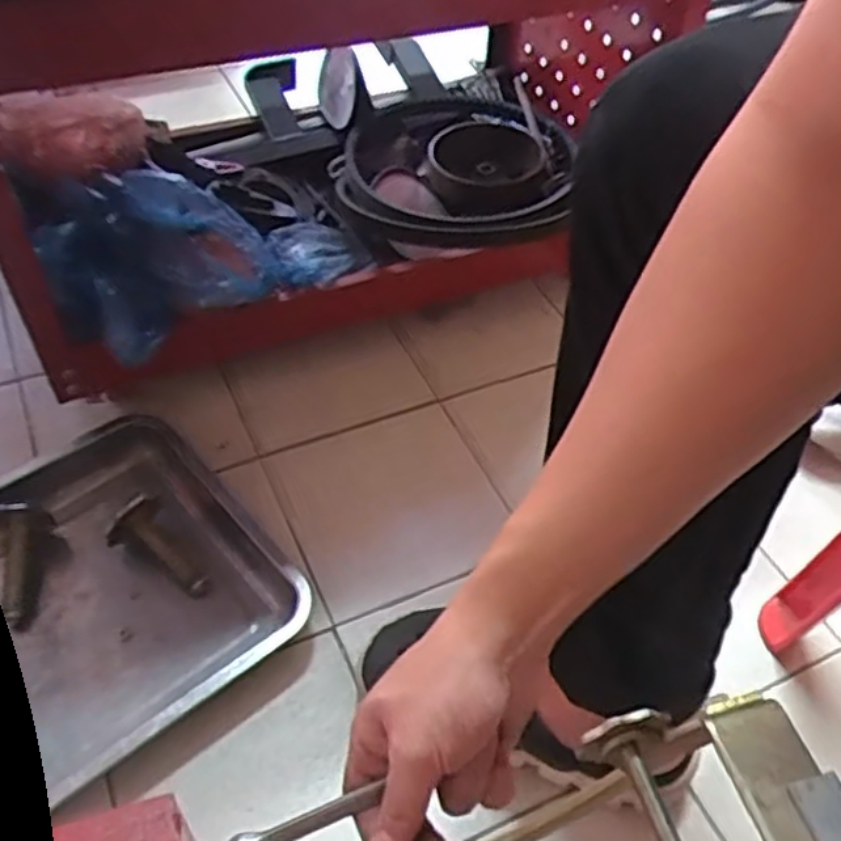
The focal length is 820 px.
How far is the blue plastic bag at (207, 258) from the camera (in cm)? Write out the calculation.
Opposite edges: (40, 262), (361, 262)
Physical size ≈ 29.7 cm
Apparent size = 361 - 40 = 321 px
Depth = focal length × physical size / apparent size = 820 × 29.7 / 321 = 75.9 cm
